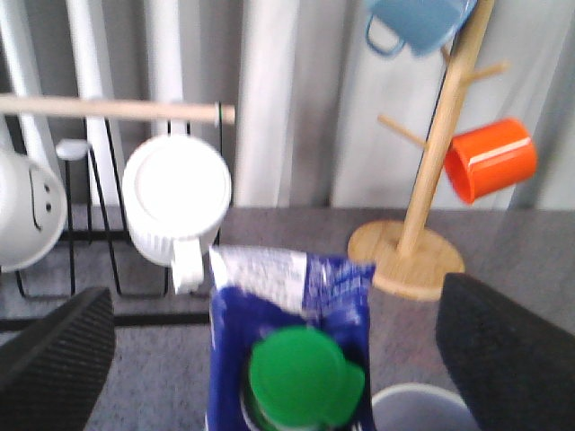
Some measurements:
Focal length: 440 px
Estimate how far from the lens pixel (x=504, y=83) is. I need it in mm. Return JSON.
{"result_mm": 538}
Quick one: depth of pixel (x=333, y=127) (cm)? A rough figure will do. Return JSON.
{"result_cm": 56}
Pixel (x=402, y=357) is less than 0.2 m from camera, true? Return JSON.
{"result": false}
